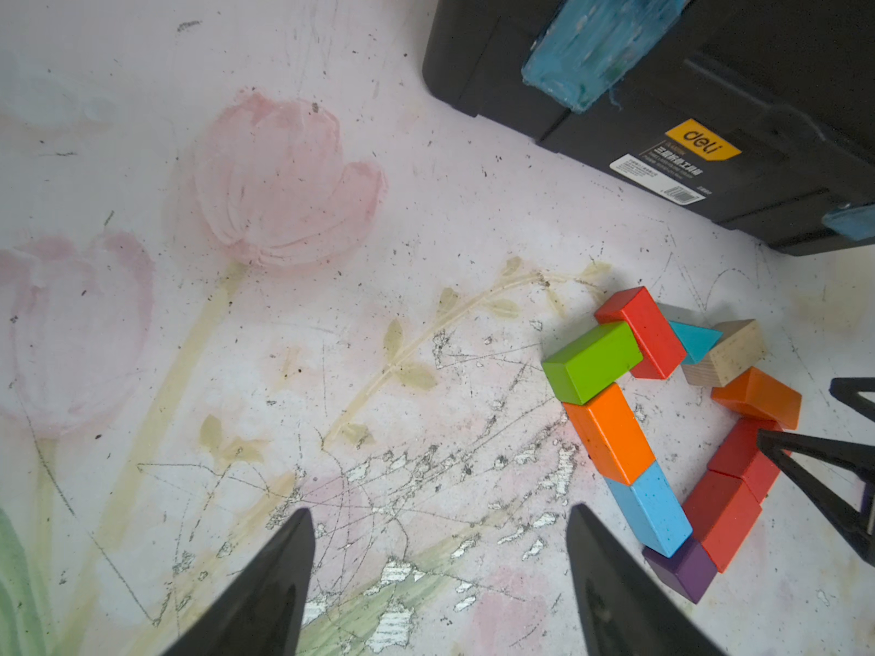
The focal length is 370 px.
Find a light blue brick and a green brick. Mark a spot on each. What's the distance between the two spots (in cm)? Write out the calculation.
Light blue brick: pixel (651, 508), depth ≈ 25.3 cm
Green brick: pixel (591, 361), depth ≈ 25.0 cm
Gap in the image plane ≈ 10.4 cm
Depth gap = 25.3 − 25.0 = 0.3 cm
Straight-line distance = √(gap in the image plane² + depth gap²) = √(10.4² + 0.3²) = 10.4 cm
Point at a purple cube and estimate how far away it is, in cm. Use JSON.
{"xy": [683, 570], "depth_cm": 25.3}
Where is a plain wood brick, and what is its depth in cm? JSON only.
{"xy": [730, 352], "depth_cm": 28.7}
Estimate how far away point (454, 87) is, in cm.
24.9
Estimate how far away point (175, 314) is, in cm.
20.7
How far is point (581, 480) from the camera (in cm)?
27.2
